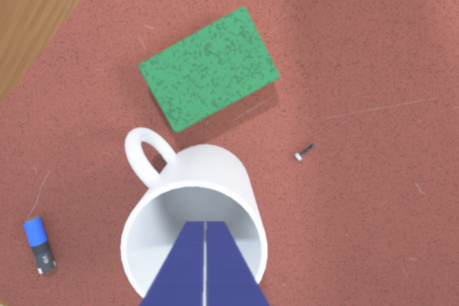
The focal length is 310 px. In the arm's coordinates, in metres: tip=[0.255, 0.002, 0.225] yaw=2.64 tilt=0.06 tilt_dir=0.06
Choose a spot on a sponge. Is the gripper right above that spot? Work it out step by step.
Sponge: pixel (209, 70)
Spot straight below the gripper: (215, 150)
Error right in the picture ~ -0.004 m
Error up in the picture ~ 0.070 m
Picture right, in the arm's axes = (cos(yaw), sin(yaw)) = (cos(2.64), sin(2.64)) = (-0.877, 0.481)
Picture up, in the arm's axes = (-sin(yaw), cos(yaw)) = (-0.481, -0.877)
Move = error right * picture right + error up * picture up = -0.004 * (-0.877, 0.481) + 0.070 * (-0.481, -0.877) = (-0.030, -0.063) m
Goal = tip + move = (0.255, 0.002) + (-0.030, -0.063) = (0.225, -0.061) m
Length of the move = sqrt((-0.030)**2 + (-0.063)**2) = 0.070 m
Lined up (within 0.02 m)? 0.070 >= 0.02, so no
